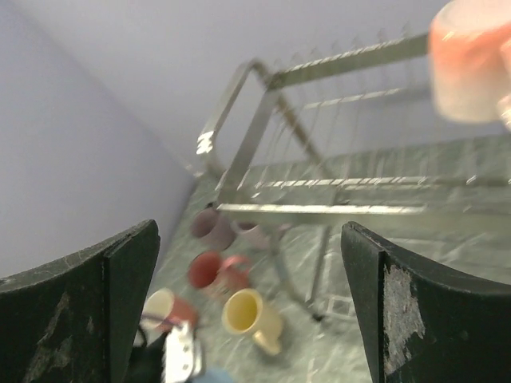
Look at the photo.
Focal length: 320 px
narrower than 100 mm, the pale yellow cup at x=263, y=322? -> Yes.
Looking at this picture, how long is the pale yellow cup at x=263, y=322 in mm? -> 124 mm.
how far apart the pale yellow cup at x=263, y=322 and the handle at x=272, y=347
Answer in mm. -> 59 mm.
How far back from the lens is the pale yellow cup at x=263, y=322 in mm? -> 570 mm.
